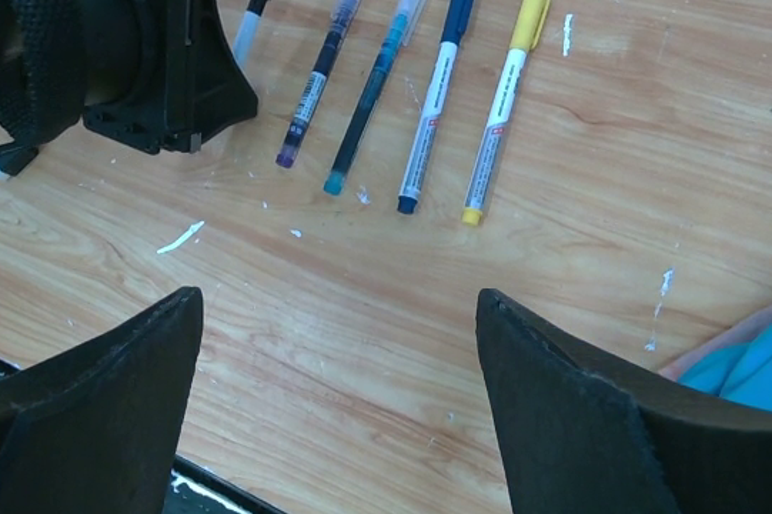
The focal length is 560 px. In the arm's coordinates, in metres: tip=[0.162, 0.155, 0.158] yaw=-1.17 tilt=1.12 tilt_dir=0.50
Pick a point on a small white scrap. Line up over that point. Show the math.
Small white scrap: at (181, 239)
Where the gripper would land: (388, 331)
Gap right in the picture: about -0.122 m
Gap up in the picture: about 0.055 m
Picture right, in the arm's axes = (cos(yaw), sin(yaw)) = (cos(-1.17), sin(-1.17)) = (0.390, -0.921)
Picture up, in the arm's axes = (-sin(yaw), cos(yaw)) = (0.921, 0.390)
Move = gap right * picture right + gap up * picture up = -0.122 * (0.390, -0.921) + 0.055 * (0.921, 0.390) = (0.003, 0.134) m
Target = tip + move = (0.162, 0.155) + (0.003, 0.134) = (0.165, 0.289) m
Distance to move = sqrt(0.003^2 + 0.134^2) = 0.134 m
Lined up already (within 0.02 m)? 0.134 >= 0.02, so no
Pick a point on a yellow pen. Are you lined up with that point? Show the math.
Yellow pen: at (507, 94)
Where the gripper would land: (388, 331)
Gap right in the picture: about 0.068 m
Gap up in the picture: about 0.122 m
Picture right, in the arm's axes = (cos(yaw), sin(yaw)) = (cos(-1.17), sin(-1.17)) = (0.390, -0.921)
Picture up, in the arm's axes = (-sin(yaw), cos(yaw)) = (0.921, 0.390)
Move = gap right * picture right + gap up * picture up = 0.068 * (0.390, -0.921) + 0.122 * (0.921, 0.390) = (0.139, -0.015) m
Target = tip + move = (0.162, 0.155) + (0.139, -0.015) = (0.301, 0.140) m
Distance to move = sqrt(0.139^2 + (-0.015)^2) = 0.140 m
Lined up (within 0.02 m)? 0.140 >= 0.02, so no
